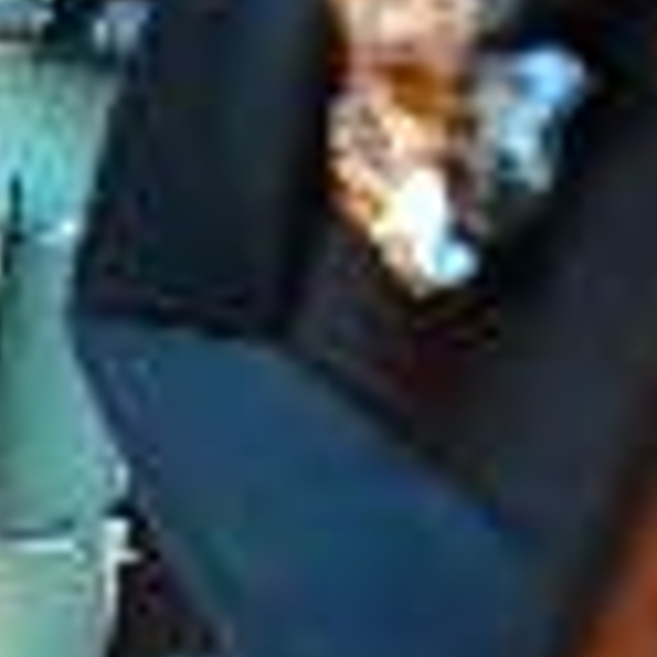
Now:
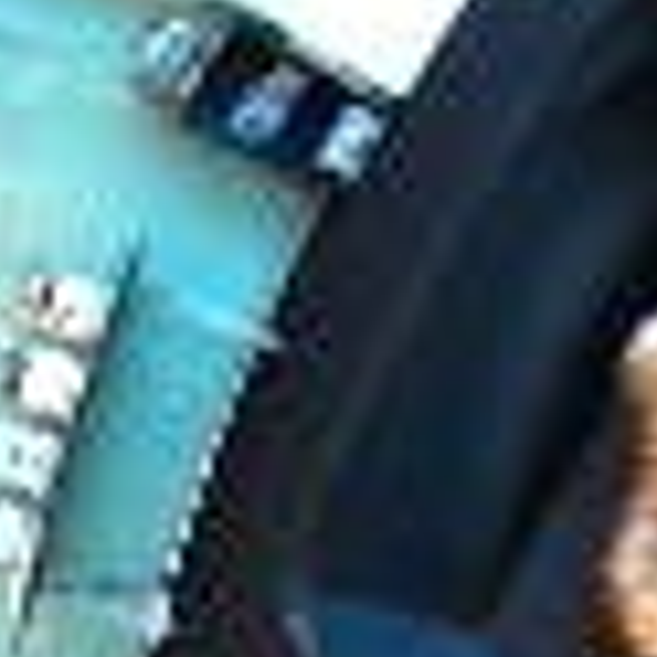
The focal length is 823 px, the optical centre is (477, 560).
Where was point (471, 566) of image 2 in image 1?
[260, 279]
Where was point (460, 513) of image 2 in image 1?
[242, 236]
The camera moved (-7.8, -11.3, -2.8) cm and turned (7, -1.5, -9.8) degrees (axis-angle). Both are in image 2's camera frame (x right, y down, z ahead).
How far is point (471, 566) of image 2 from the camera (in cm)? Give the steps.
Match in image 1: (260, 279)
Lens distortion: too large to triangulate
Depth ≈ 47.1 cm
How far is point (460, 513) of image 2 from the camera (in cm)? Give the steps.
Match in image 1: (242, 236)
Lens distortion: too large to triangulate
Depth ≈ 45.9 cm
